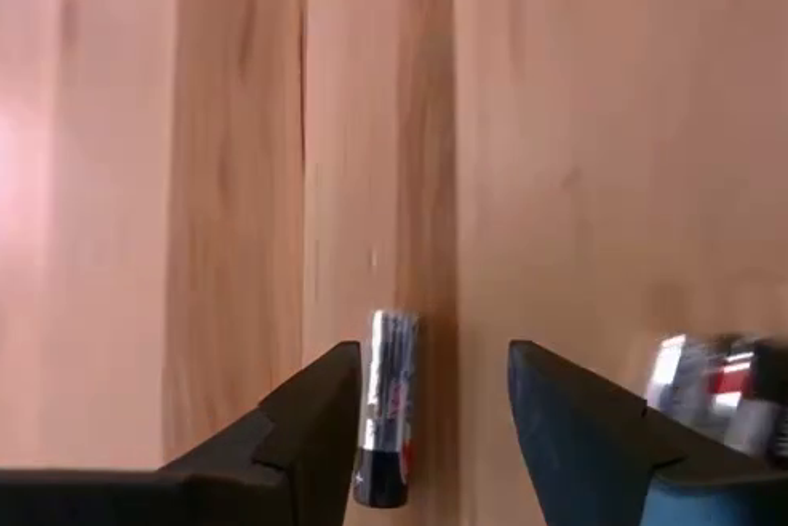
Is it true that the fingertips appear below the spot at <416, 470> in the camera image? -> No.
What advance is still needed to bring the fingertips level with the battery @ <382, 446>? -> 1.0 centimetres in the pointing direction.
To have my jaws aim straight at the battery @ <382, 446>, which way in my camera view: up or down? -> Needs to go down.
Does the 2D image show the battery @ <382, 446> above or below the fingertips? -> In the 2D image, the battery @ <382, 446> is below the fingertips.
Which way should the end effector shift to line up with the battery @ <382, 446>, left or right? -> My answer: left.
